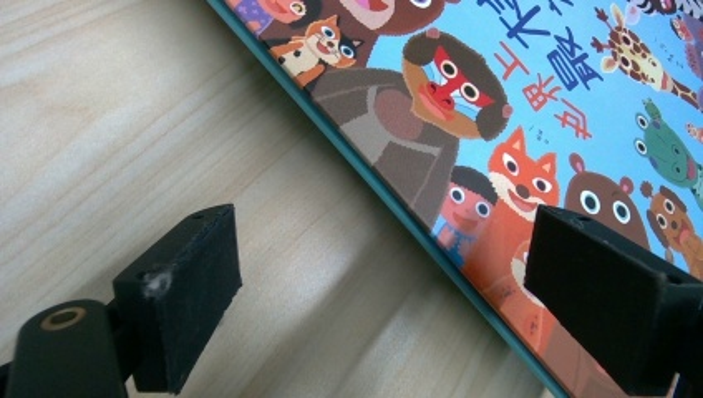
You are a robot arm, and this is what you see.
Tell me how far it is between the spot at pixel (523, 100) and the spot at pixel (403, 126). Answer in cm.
Somewhere around 6.7 cm.

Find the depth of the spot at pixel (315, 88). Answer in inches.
About 3.7 in from the camera.

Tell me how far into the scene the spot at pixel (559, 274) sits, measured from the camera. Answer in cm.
8.4 cm, roughly.

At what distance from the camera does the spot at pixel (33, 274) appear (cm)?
Close to 9.8 cm.

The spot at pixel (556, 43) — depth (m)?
Estimated at 0.161 m.

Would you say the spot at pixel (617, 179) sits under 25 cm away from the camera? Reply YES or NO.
YES

